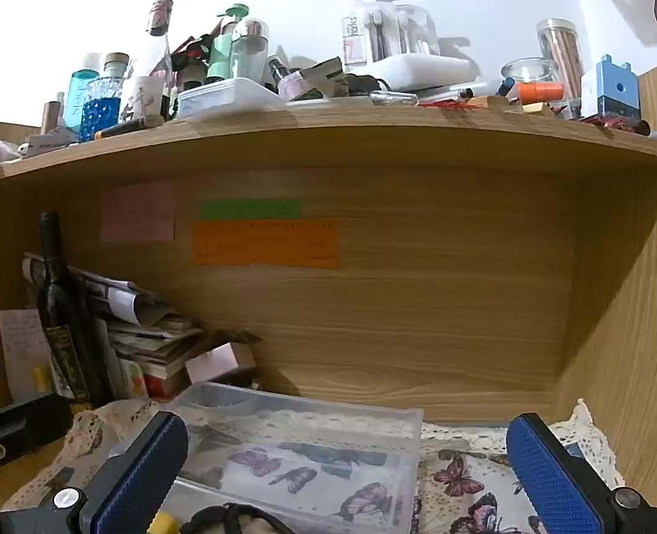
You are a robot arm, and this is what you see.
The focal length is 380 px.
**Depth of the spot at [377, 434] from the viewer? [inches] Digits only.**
14.2

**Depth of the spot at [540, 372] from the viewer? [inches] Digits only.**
17.6

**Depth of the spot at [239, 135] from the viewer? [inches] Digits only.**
10.4

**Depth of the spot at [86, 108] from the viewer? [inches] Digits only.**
12.0

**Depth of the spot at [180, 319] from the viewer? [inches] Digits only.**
19.5

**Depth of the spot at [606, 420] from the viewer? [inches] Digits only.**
11.6

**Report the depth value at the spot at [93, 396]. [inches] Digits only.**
14.5

